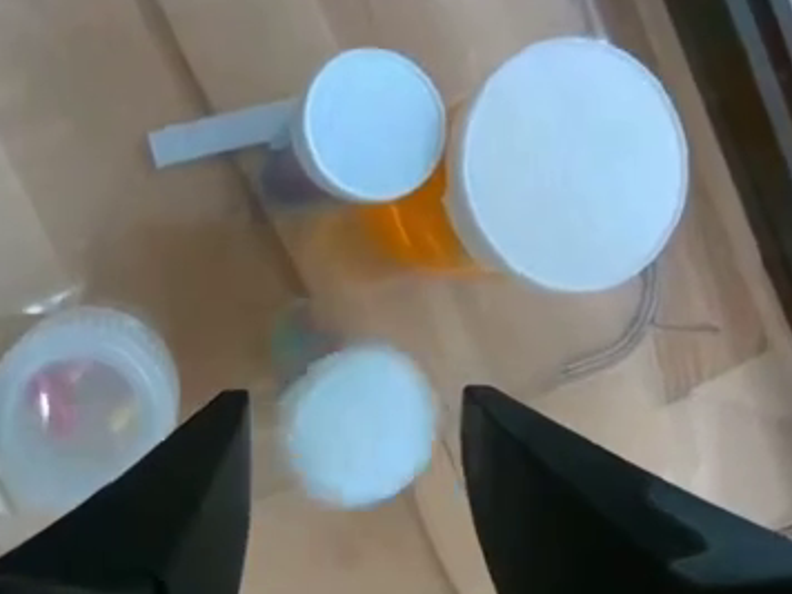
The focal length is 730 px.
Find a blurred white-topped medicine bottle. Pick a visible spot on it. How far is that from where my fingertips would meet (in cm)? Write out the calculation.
Where the fingertips would meet: pixel (371, 425), depth ≈ 10.9 cm
Blurred white-topped medicine bottle: pixel (359, 426), depth ≈ 11.6 cm
Forward = object depth - fingertip depth = 11.6 - 10.9 = 0.7 cm
Right of the fingertips ≈ -0.1 cm
Down from the fingertips ≈ 0.1 cm
Total distance = √(forward² + right² + down²) = √(0.7² + (-0.1)² + 0.1²) = 0.7 cm
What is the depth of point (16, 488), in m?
0.116
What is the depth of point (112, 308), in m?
0.179
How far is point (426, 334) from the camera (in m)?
0.195
